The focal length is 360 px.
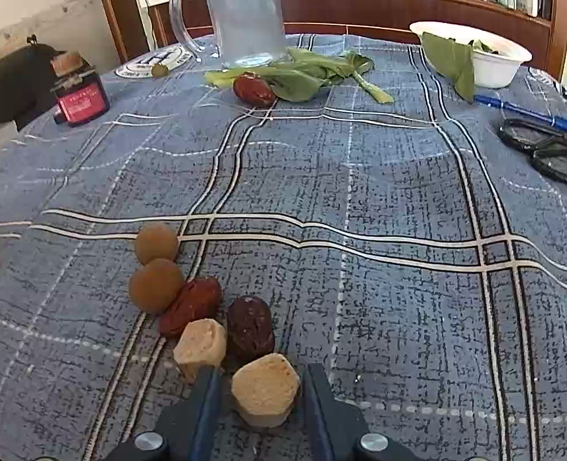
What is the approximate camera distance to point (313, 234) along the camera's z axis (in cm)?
17.2

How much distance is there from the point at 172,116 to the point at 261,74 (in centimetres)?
9.3

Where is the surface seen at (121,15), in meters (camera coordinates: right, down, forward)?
(-0.617, -0.903, 1.137)

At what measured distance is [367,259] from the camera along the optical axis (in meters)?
0.158

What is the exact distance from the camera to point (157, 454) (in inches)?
2.46

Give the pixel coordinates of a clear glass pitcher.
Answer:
[245, 6]

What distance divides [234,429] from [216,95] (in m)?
0.303

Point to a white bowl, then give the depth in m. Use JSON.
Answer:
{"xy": [487, 58], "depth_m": 0.293}

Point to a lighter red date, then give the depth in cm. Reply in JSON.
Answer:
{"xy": [192, 306], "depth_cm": 13.4}

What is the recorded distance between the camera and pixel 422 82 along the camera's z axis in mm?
334

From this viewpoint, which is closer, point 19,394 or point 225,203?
point 19,394

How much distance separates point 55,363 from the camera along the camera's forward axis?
0.420 feet

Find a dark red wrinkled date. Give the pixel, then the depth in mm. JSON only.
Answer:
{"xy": [249, 326], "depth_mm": 125}

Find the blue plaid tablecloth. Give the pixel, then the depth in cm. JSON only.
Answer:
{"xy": [378, 208], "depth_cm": 18.7}

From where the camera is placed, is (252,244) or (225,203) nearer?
(252,244)

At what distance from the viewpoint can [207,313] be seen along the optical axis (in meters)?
0.135

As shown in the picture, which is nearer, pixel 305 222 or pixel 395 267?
pixel 395 267

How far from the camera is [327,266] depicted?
15.6cm

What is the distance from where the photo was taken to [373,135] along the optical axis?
24.9 cm

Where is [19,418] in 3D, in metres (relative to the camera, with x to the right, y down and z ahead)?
(-0.116, 0.078, 0.106)

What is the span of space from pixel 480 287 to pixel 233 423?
4.68 inches

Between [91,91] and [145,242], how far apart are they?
28.8cm
